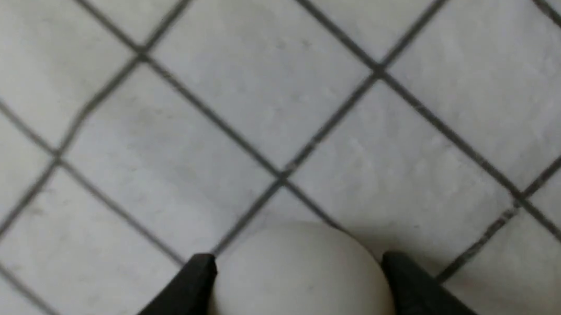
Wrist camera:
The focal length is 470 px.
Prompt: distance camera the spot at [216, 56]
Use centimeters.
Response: 14.0

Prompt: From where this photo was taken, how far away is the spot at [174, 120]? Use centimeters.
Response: 14.3

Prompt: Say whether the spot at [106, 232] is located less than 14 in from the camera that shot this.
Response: Yes.

